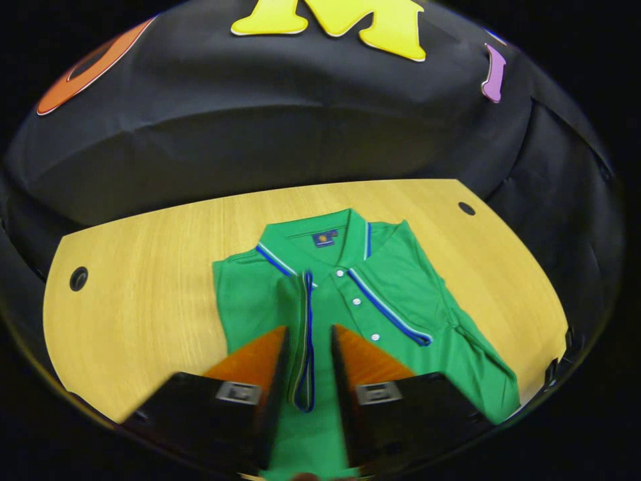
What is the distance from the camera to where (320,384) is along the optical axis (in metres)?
0.154

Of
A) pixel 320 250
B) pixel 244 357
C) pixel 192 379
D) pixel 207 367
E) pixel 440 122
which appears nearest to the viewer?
pixel 192 379

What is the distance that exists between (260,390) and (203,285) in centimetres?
19.8

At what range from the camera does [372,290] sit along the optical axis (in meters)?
0.238

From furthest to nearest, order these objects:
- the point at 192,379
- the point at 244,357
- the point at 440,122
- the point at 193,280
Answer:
the point at 440,122 > the point at 193,280 > the point at 244,357 > the point at 192,379

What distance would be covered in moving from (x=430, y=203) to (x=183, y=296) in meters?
0.483

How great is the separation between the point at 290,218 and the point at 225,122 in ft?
0.653

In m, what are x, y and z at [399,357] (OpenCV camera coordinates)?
(0.085, 0.140, 0.184)

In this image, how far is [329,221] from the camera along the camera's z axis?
31.9cm

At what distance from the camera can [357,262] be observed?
26.7 cm

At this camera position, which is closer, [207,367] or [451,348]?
[207,367]

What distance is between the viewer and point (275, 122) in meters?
0.274

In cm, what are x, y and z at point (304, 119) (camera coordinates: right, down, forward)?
(-2.4, -21.5, 28.4)

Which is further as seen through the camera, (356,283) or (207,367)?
(356,283)

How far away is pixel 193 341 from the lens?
0.172m

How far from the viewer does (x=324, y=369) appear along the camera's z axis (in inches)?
6.61

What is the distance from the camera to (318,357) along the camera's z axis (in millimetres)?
177

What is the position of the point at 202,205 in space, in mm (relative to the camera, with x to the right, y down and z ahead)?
(-205, -71, 328)

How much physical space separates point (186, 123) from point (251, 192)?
18.8cm

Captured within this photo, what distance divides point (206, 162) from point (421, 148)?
1.439 ft

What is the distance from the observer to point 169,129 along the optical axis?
212 mm

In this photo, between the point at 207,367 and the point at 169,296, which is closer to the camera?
the point at 207,367

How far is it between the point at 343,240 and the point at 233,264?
152mm
